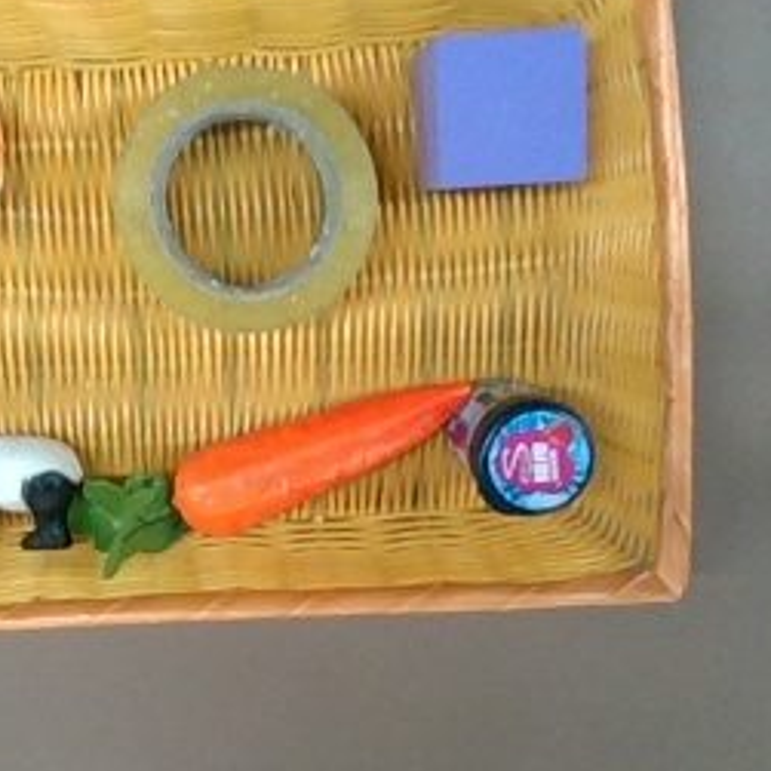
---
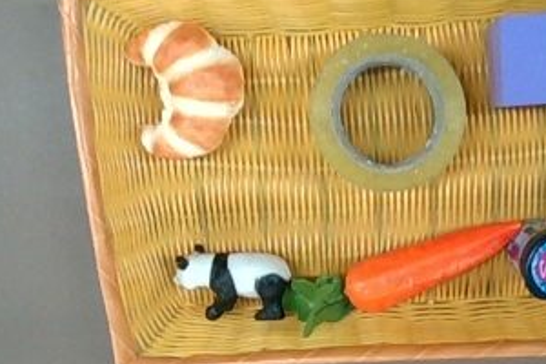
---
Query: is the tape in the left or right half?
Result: right
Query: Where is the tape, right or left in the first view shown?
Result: left
